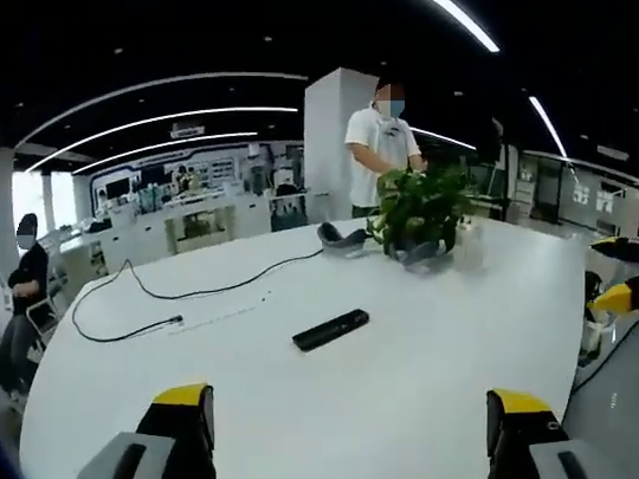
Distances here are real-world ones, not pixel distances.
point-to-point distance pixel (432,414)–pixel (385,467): 10 cm
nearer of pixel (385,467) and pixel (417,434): pixel (385,467)
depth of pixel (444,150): 370 cm
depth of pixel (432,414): 23 cm
